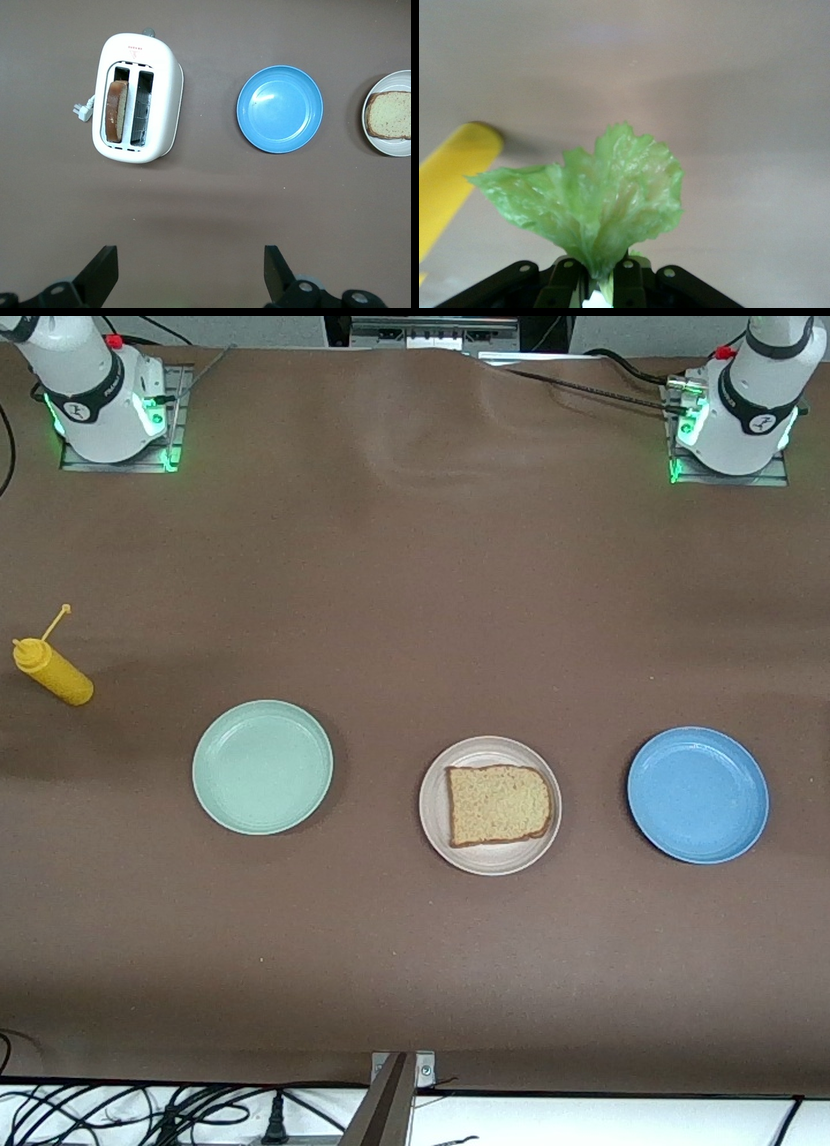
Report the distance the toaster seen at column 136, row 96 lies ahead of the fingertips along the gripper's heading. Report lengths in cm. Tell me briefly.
28.5 centimeters.
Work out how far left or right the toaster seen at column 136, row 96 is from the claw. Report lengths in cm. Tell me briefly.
Looks like 11.5 centimeters to the left.
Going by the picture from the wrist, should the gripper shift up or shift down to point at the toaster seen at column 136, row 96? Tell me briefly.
Should be up.
